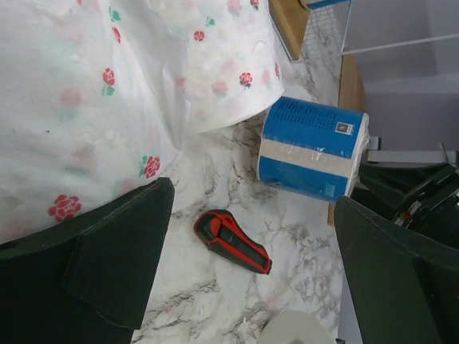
### Moving forward 3.2 centimetres along where it's aimed, does the hand stay short of the red-and-black utility knife?
yes

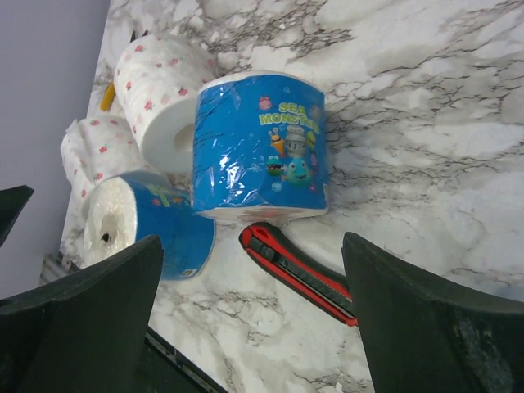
### Moving forward 15 centimetres along where it's aimed, does the hand stay short of the blue roll at (260, 167)?
no

